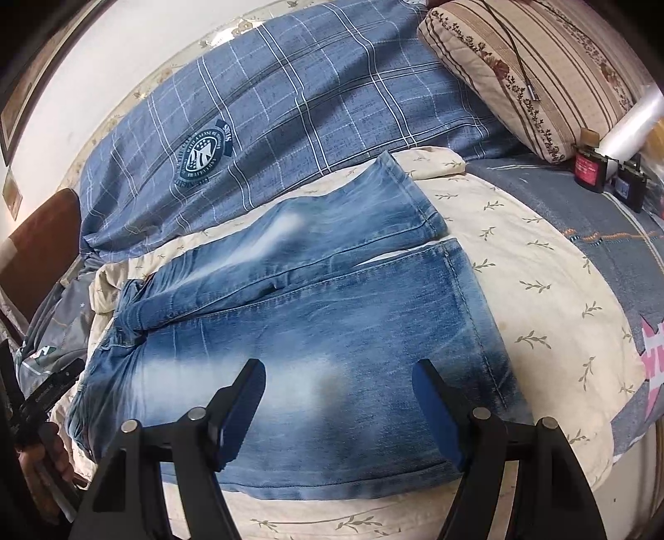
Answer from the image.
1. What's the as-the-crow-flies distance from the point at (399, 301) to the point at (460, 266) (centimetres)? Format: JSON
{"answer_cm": 5.1}
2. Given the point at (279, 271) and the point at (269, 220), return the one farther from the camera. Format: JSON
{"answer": "point at (269, 220)"}
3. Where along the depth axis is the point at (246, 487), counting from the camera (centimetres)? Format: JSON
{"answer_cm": 12.5}
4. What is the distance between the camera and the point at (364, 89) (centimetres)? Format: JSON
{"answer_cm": 35.7}
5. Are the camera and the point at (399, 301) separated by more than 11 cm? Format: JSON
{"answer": true}
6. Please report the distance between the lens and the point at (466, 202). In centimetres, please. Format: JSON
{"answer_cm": 24.2}
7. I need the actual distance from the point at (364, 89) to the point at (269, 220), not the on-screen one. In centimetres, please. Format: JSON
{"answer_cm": 31.4}
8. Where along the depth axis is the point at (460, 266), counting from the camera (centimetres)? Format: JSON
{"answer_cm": 16.5}
